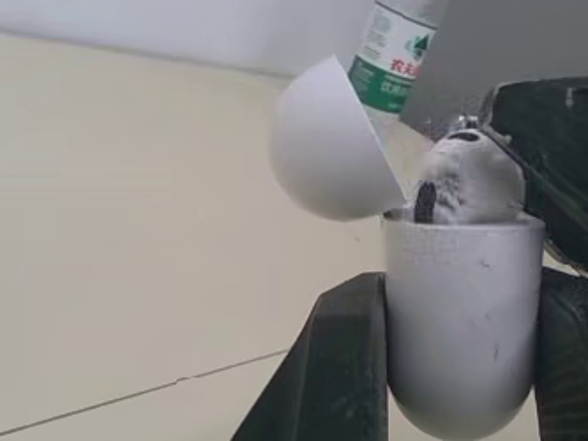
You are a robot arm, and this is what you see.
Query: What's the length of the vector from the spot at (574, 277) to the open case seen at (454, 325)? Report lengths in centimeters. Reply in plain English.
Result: The straight-line distance between the spot at (574, 277) and the open case seen at (454, 325) is 1.8 cm.
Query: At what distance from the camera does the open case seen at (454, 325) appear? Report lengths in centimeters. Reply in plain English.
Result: The distance from the camera to the open case seen at (454, 325) is 7.9 cm.
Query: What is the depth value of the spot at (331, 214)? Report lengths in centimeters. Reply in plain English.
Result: The spot at (331, 214) appears at a camera distance of 9.5 cm.
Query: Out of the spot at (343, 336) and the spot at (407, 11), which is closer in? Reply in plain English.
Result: Looking at the spot at (343, 336) and the spot at (407, 11), what sits nearer the lens is the spot at (343, 336).
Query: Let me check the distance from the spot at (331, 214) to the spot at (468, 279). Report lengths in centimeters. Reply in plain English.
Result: The Euclidean distance from the spot at (331, 214) to the spot at (468, 279) measures 2.4 cm.
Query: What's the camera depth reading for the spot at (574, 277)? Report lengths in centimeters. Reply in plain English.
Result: The spot at (574, 277) has a depth from the camera of 8.3 cm.
